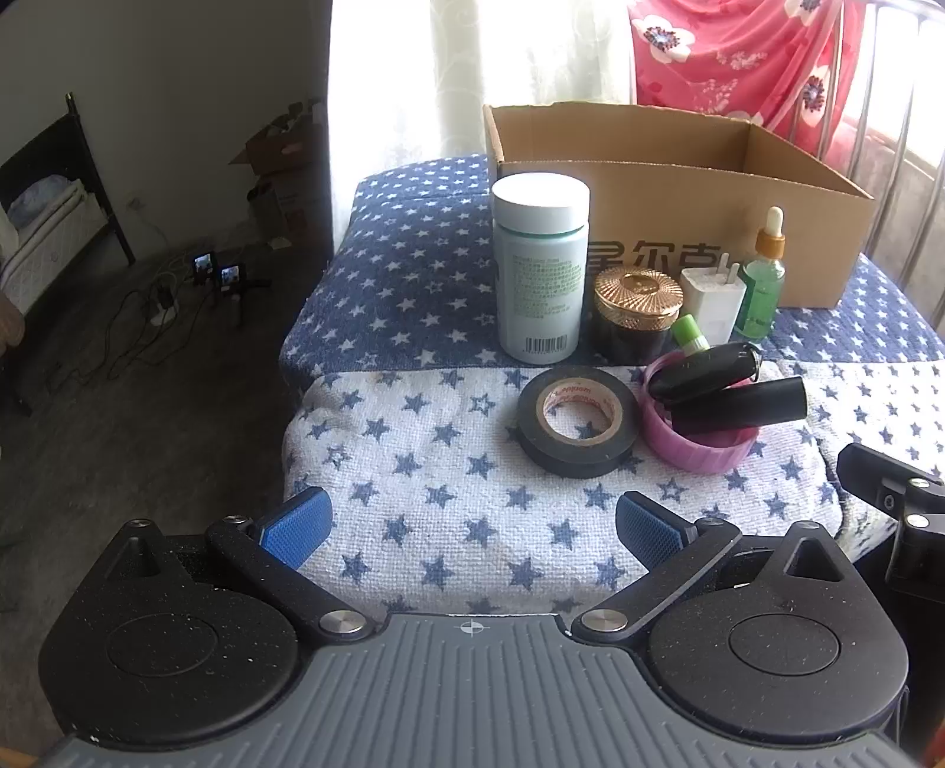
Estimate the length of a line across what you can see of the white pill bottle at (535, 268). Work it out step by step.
Real size ≈ 4.6 cm
Edge pixels: (496, 268), (585, 268)
Apparent size = 585 − 496 = 89 px
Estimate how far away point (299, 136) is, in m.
1.04
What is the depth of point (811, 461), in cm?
19.1
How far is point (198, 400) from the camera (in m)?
0.97
